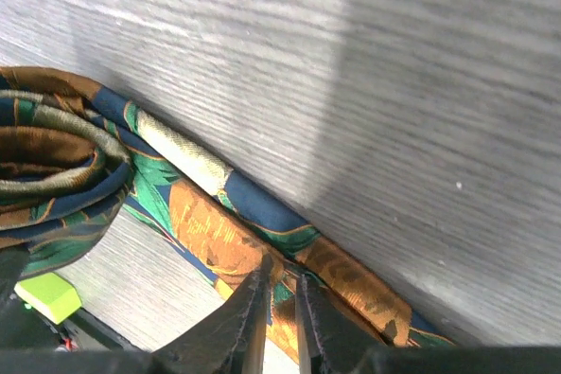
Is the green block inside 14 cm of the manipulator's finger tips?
no
